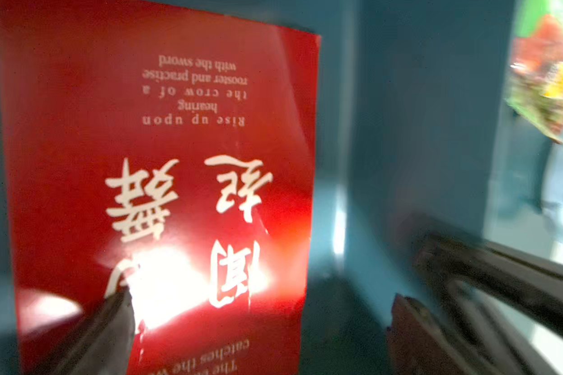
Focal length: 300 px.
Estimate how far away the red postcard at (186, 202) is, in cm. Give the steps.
Actual size ≈ 10.2 cm
Edges: (7, 194), (311, 208)
Size in pixels = √((311 − 7)² + (208 − 194)²) = 304 px
Depth = focal length × actual size / size in pixels = 300 × 10.2 / 304 = 10.1 cm
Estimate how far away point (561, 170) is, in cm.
30.7
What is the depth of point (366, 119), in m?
0.137
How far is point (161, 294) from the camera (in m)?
0.102
